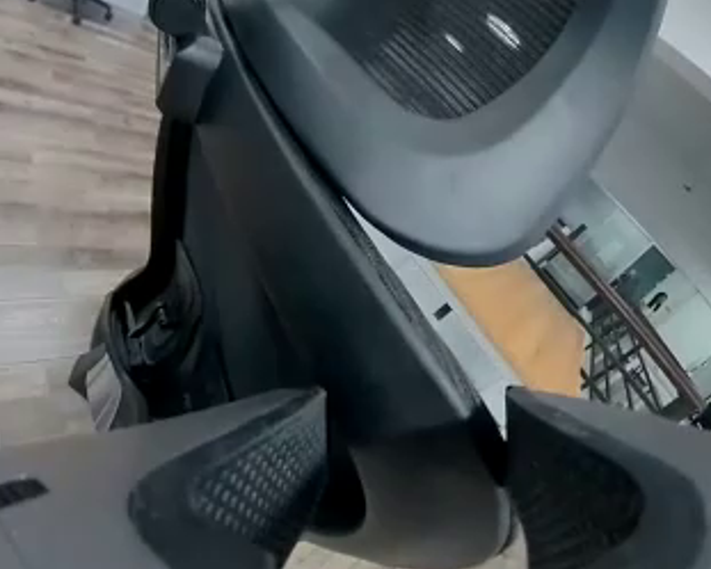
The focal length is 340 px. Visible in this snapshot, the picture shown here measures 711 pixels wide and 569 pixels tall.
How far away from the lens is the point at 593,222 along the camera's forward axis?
683.3 cm

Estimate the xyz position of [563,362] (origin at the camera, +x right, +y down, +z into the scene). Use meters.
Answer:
(0.689, 0.288, 1.049)

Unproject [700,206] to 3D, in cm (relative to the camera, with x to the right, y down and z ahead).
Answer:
(635.8, -118.3, 438.9)

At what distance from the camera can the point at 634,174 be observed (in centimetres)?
529.0

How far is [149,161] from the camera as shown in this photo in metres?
1.709

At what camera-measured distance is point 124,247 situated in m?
1.296

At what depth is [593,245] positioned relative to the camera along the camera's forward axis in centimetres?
687.3

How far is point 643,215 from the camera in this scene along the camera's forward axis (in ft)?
19.271

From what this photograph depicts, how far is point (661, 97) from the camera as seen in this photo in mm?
3220

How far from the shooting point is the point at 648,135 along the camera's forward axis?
13.601 ft

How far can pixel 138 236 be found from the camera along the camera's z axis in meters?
1.375
